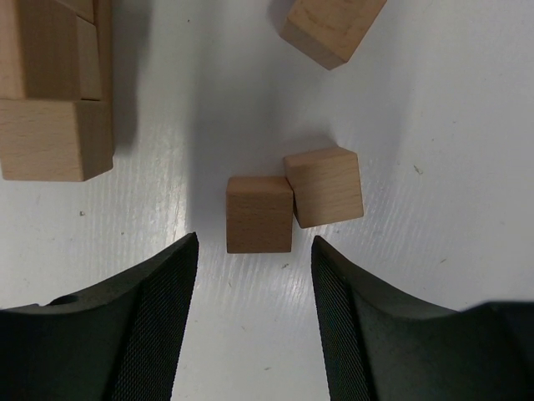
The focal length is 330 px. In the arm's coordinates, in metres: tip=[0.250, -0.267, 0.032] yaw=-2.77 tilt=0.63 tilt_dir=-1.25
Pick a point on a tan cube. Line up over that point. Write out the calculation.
Tan cube: pixel (259, 214)
Spot straight below the gripper: (252, 241)
Offset right in the picture ≈ 0.003 m
Offset up in the picture ≈ 0.013 m
Picture right, in the arm's axes = (cos(yaw), sin(yaw)) = (cos(-2.77), sin(-2.77)) = (-0.932, -0.363)
Picture up, in the arm's axes = (-sin(yaw), cos(yaw)) = (0.363, -0.932)
Move = offset right × picture right + offset up × picture up = 0.003 × (-0.932, -0.363) + 0.013 × (0.363, -0.932) = (0.002, -0.013) m
Target = tip + move = (0.250, -0.267) + (0.002, -0.013) = (0.252, -0.280) m
Length of the move = √(0.002² + (-0.013)²) = 0.013 m
Lined up before moving (within 0.02 m)? 0.013 < 0.02, so yes
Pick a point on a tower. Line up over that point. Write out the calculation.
Tower: pixel (51, 91)
Spot straight below the gripper: (252, 241)
Offset right in the picture ≈ -0.061 m
Offset up in the picture ≈ 0.061 m
Picture right, in the arm's axes = (cos(yaw), sin(yaw)) = (cos(-2.77), sin(-2.77)) = (-0.932, -0.363)
Picture up, in the arm's axes = (-sin(yaw), cos(yaw)) = (0.363, -0.932)
Move = offset right × picture right + offset up × picture up = -0.061 × (-0.932, -0.363) + 0.061 × (0.363, -0.932) = (0.079, -0.035) m
Target = tip + move = (0.250, -0.267) + (0.079, -0.035) = (0.329, -0.302) m
Length of the move = √(0.079² + (-0.035)²) = 0.086 m
Lined up before moving (within 0.02 m)? 0.086 ≥ 0.02, so no
